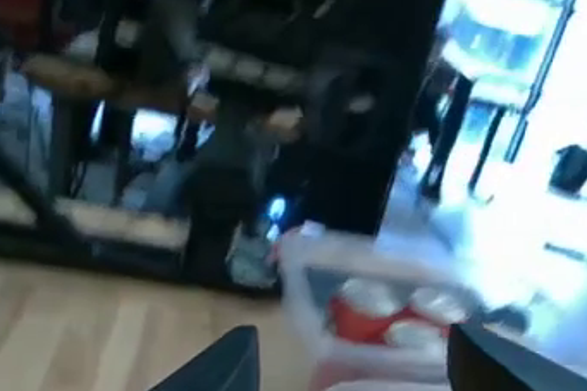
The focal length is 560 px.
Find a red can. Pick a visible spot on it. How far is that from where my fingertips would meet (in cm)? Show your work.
Where the fingertips would meet: at (368, 355), depth ~ 10.9 cm
Red can: at (365, 305), depth ~ 46.5 cm
Forward = object depth - fingertip depth = 46.5 - 10.9 = 35.6 cm
Right of the fingertips ~ 3.2 cm
Down from the fingertips ~ 1.9 cm
Total distance = sqrt(forward**2 + right**2 + down**2) = sqrt(35.6**2 + 3.2**2 + 1.9**2) = 35.8 cm
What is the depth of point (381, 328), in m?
0.457
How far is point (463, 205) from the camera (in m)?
4.320
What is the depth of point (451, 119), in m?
3.883
